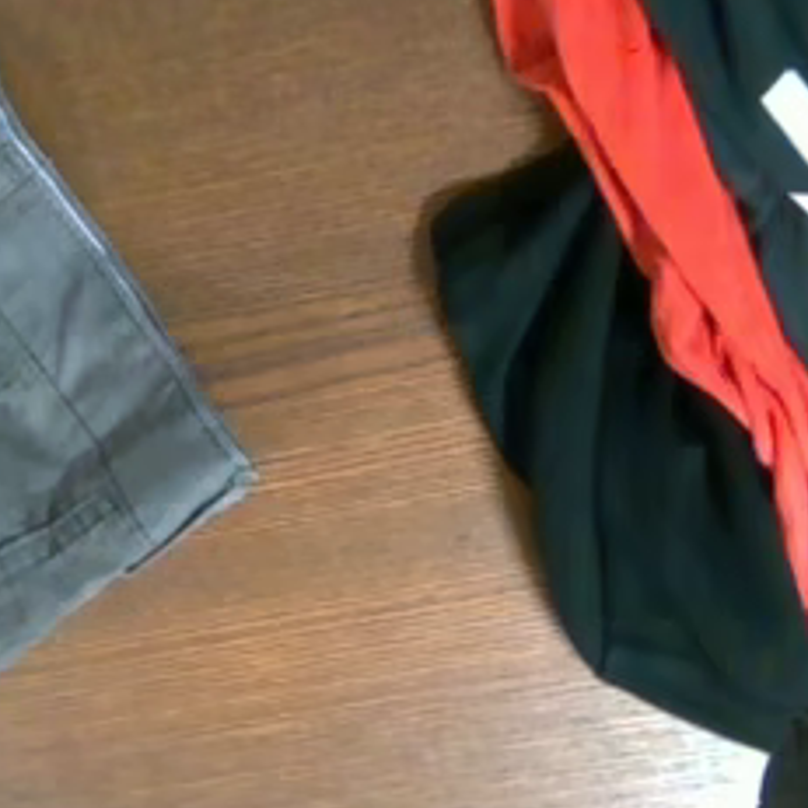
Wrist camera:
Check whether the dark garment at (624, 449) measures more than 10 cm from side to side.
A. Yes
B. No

B. No

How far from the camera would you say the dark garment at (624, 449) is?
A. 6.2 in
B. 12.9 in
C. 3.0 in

B. 12.9 in

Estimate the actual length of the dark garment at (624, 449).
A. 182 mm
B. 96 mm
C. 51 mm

A. 182 mm

